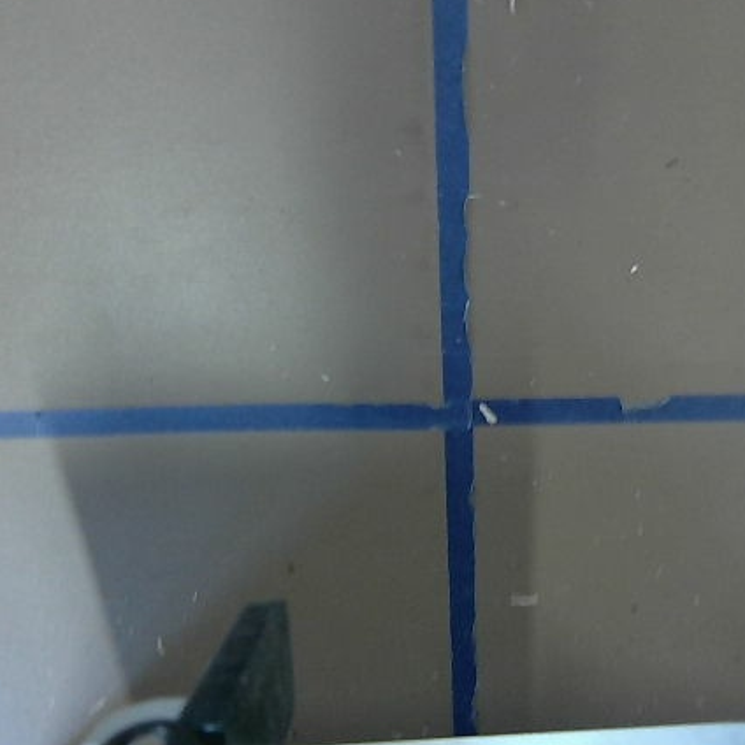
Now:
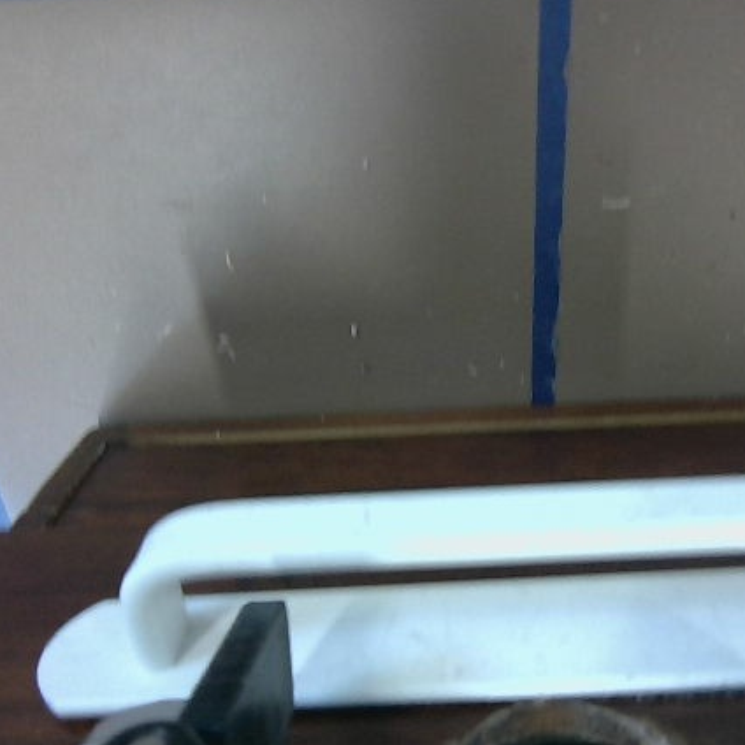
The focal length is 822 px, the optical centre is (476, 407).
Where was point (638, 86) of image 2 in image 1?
[538, 510]
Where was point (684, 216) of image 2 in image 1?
[588, 611]
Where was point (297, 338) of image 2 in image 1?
hidden
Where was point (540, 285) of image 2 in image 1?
[457, 666]
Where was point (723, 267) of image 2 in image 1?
[628, 651]
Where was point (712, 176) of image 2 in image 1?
[611, 579]
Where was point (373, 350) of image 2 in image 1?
[300, 720]
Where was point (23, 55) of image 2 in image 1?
out of view
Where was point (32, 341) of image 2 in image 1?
out of view
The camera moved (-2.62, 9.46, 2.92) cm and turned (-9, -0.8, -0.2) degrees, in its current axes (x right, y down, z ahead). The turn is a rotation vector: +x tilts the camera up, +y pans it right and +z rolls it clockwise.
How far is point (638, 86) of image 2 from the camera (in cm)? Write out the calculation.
Same point in image 1: (538, 510)
Lens distortion: small
Corrected for the turn = (538, 510) rotated by (9, 0.8, 0.2) degrees = (549, 381)
Disparity in y = 381 − 86 = 295 px
Pixels from centre = 381 − 407 = -26 px
Depth = (focal length × move down − pixels from centre × move ahead) ÷ disparity = (822 × 9.46 − (-26) × 2.92) ÷ 295 = (7776.12 − (-75.92)) ÷ 295 = 7852.04 ÷ 295 = 26.6 cm
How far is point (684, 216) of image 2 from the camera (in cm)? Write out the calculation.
Same point in image 1: (588, 611)
Lens distortion: small
Corrected for the turn = (588, 611) rotated by (9, 0.8, 0.2) degrees = (596, 479)
Disparity in y = 479 − 216 = 263 px
Pixels from centre = 479 − 407 = 72 px
Depth = (focal length × move down − pixels from centre × move ahead) ÷ disparity = (822 × 9.46 − 72 × 2.92) ÷ 263 = (7776.12 − 210.24) ÷ 263 = 7565.88 ÷ 263 = 28.8 cm
